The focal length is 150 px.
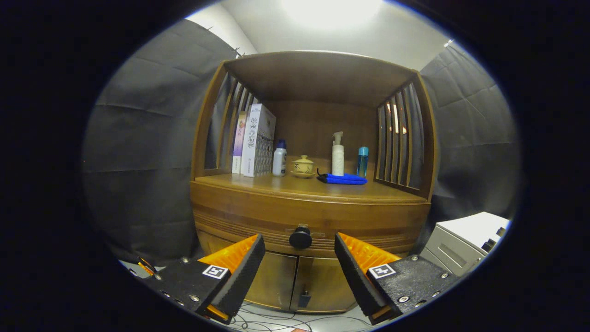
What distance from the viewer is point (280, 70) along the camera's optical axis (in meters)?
0.35

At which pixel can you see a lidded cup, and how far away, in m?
(303, 166), 0.492 m

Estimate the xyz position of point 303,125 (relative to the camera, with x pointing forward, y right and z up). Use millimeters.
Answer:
(603, 16, 222)

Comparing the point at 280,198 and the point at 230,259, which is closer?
the point at 230,259

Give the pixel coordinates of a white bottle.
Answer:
[279,159]

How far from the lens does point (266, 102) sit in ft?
1.99

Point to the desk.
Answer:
(257, 184)

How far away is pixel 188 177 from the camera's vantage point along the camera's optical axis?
29.53 inches

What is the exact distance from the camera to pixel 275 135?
2.028 ft

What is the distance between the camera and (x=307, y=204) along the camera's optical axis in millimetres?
261

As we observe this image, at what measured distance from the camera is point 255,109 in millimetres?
404

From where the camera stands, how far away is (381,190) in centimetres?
34.3

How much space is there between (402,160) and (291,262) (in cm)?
43.0

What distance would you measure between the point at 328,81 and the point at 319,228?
482 mm

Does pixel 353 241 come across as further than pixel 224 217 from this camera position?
No

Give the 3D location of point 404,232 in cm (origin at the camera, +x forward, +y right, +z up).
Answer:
(24.3, 22.8, -14.9)

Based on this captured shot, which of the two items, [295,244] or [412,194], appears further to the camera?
[412,194]

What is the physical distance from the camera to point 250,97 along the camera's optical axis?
1.642ft

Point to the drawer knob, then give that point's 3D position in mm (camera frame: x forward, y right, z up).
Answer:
[300,237], at (228, 3, -123)

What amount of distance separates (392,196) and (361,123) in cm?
42.9

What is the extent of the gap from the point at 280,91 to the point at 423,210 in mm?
636

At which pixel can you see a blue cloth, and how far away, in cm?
(343,178), 43.3 cm

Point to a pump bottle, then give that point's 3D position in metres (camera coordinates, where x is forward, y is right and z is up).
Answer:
[338, 157], at (0.514, 0.136, 0.061)
